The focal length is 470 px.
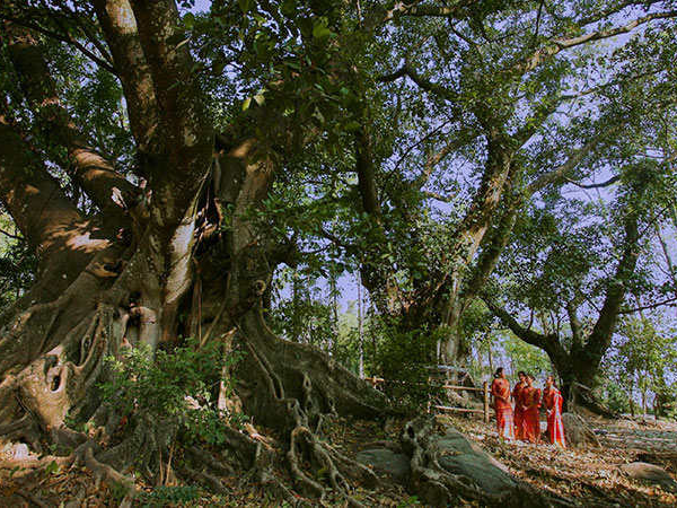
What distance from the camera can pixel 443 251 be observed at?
30.9 feet

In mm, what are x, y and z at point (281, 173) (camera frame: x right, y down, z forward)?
(-1152, -1632, 9562)

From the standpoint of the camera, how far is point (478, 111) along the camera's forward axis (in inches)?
354

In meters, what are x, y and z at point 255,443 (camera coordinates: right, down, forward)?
(-0.84, 1.91, 4.77)

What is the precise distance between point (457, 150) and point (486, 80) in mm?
5246

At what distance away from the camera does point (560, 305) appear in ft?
48.8

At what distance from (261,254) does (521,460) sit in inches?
180

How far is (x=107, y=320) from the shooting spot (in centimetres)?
553

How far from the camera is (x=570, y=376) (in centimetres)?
1543

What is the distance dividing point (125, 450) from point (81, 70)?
32.7 ft

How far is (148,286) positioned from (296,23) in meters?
4.49

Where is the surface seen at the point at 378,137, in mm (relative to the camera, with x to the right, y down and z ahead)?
(792, -2309, 9344)

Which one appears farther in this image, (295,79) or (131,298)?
(131,298)

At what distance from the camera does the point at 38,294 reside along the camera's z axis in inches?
236

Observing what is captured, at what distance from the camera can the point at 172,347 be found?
632cm

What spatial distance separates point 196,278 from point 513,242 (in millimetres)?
11062

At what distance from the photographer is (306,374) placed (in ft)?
21.3

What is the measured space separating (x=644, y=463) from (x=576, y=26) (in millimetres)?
9059

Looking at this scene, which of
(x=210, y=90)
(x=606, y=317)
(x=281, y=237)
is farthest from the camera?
(x=606, y=317)

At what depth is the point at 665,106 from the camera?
39.9ft

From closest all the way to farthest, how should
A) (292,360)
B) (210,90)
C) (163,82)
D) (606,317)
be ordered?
(163,82), (292,360), (210,90), (606,317)

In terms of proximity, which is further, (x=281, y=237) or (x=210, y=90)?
(x=210, y=90)

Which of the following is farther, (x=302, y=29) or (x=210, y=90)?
(x=210, y=90)
